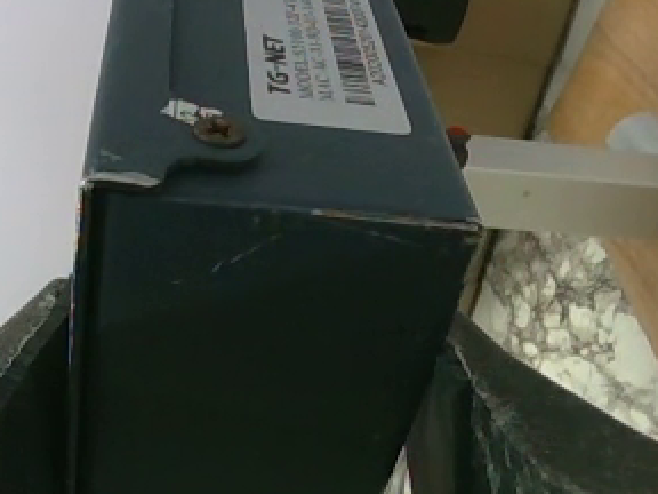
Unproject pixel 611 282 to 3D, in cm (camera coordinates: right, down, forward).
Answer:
(18.1, 2.2, 58.7)

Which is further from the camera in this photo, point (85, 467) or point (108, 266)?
point (85, 467)

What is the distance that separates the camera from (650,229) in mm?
404

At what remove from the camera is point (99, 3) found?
94.8 centimetres

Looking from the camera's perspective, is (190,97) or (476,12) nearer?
(190,97)

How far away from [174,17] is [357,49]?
2.6 centimetres

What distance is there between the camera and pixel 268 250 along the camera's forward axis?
0.10 metres

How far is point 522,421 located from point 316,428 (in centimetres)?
3.4

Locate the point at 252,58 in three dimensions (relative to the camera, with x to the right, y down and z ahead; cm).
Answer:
(-1.0, -2.5, 11.5)

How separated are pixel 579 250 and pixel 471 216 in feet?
1.83

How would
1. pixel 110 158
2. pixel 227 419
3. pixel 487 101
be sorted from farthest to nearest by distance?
pixel 487 101 → pixel 227 419 → pixel 110 158

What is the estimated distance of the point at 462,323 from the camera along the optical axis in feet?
0.39

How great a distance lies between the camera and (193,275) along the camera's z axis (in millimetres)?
95

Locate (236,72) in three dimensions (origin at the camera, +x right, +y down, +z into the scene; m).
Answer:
(-0.012, -0.022, 0.112)

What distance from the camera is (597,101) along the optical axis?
609 millimetres

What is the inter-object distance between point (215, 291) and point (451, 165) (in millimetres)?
32

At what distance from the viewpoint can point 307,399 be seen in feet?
0.36

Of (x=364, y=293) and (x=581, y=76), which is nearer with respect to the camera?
(x=364, y=293)

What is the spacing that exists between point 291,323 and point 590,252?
54.8 cm

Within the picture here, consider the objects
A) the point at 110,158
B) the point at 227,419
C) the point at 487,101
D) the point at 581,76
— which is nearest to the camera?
the point at 110,158

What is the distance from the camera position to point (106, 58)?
0.347 ft

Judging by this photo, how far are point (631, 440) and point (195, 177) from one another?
0.161ft

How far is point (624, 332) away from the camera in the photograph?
56.4 cm
